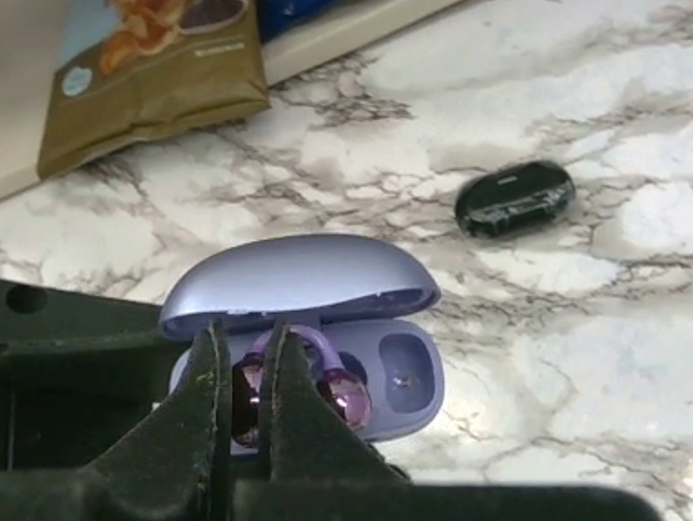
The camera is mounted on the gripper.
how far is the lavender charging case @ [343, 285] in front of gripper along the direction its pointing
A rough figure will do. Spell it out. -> One centimetre.
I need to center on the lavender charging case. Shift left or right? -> Right.
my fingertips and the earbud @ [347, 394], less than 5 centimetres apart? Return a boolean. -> True
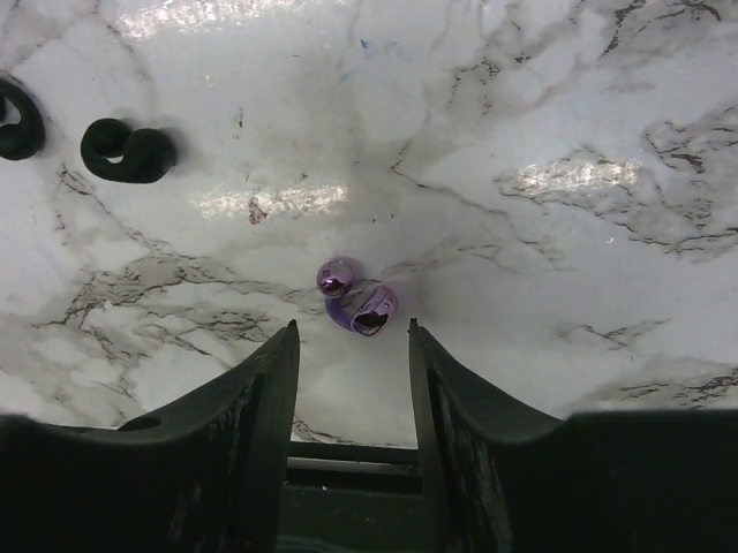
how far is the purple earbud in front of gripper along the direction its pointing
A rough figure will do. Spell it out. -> One centimetre.
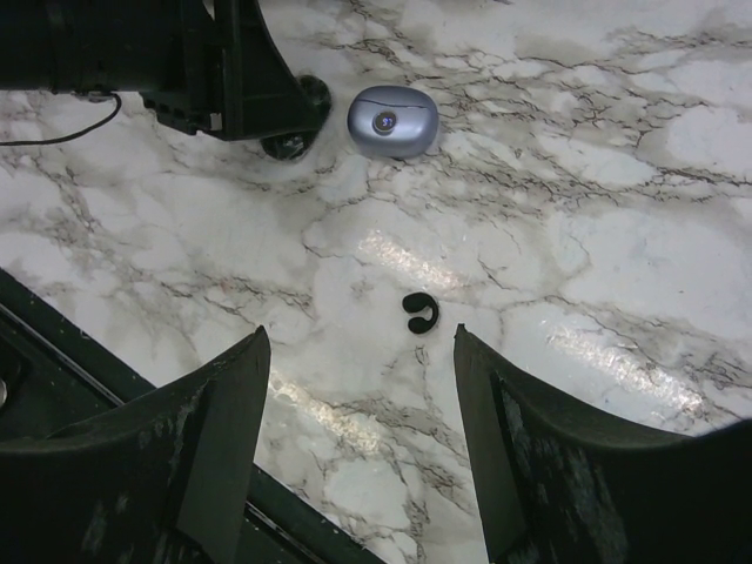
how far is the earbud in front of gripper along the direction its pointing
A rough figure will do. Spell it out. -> Ten centimetres.
